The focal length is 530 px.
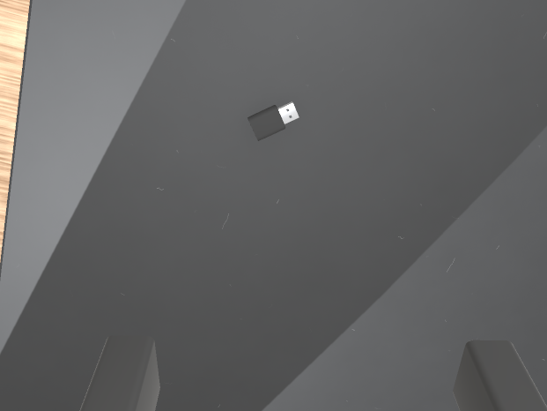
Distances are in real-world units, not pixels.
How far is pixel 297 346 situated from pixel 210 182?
0.169 m

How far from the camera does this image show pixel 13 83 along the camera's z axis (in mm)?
945

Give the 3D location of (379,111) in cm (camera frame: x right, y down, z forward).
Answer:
(7.9, -7.1, 39.5)

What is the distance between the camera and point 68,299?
1.354 ft

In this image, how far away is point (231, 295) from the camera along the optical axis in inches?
17.04

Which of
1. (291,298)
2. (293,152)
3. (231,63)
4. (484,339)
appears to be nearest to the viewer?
(231,63)

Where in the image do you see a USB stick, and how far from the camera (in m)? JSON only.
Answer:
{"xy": [272, 120], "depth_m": 0.377}

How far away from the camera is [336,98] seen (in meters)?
0.387

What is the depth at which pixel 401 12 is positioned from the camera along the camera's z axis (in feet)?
1.219

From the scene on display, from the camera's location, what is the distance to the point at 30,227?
0.388 meters

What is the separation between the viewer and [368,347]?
0.472 metres

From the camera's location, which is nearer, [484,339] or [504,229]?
[504,229]

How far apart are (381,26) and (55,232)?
0.926ft

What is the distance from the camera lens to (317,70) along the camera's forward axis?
377 mm

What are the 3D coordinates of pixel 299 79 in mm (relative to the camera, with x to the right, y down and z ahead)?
(18, -90, 378)

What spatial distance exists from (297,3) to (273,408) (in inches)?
13.65

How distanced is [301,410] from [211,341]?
115 mm
